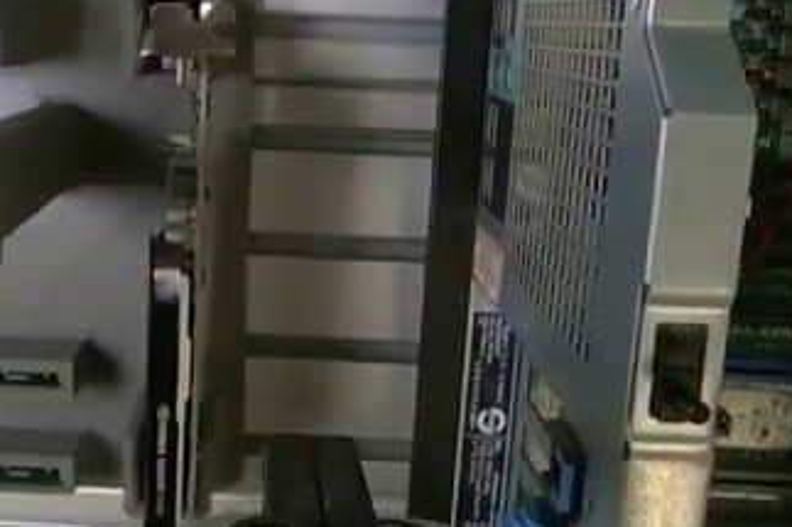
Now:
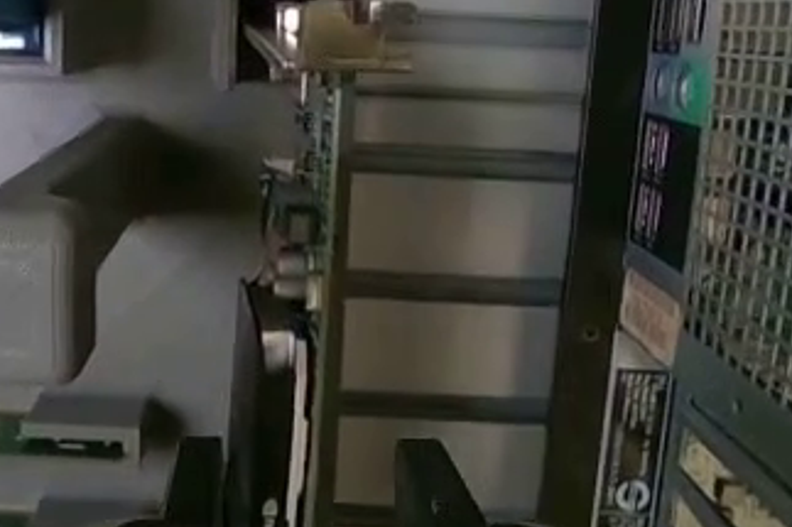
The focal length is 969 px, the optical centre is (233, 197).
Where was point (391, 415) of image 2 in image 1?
[291, 356]
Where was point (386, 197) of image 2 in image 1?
[282, 169]
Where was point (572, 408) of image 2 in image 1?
[438, 348]
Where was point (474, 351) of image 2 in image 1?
[360, 301]
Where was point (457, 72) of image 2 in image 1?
[339, 64]
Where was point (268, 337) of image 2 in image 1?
[158, 273]
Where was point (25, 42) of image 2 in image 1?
out of view
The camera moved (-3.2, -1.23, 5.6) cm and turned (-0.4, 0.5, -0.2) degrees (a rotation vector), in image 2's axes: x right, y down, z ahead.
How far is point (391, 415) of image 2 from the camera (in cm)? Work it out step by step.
Match in image 1: (291, 356)
Lens distortion: small
Without the rotation = (291, 356) rotated by (0.4, -0.5, 0.2) degrees = (282, 349)
Disparity in x = 282 - 391 = -109 px
Pixels from centre = 282 - 233 = 49 px
Depth = (focal length * move right - pixels from centre * move ahead) / disparity = (969 * (-3.2) - 49 * 5.6) / (-109) = (-3100.8 - 274.4) / (-109) = -3375.2 / (-109) = 31.0 cm
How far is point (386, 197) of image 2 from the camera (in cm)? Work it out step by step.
Match in image 1: (282, 169)
Lens distortion: small
Without the rotation = (282, 169) rotated by (0.4, -0.5, 0.2) degrees = (274, 162)
Disparity in x = 274 - 386 = -112 px
Pixels from centre = 274 - 233 = 41 px
Depth = (focal length * move right - pixels from centre * move ahead) / disparity = (969 * (-3.2) - 41 * 5.6) / (-112) = (-3100.8 - 229.6) / (-112) = -3330.4 / (-112) = 29.7 cm
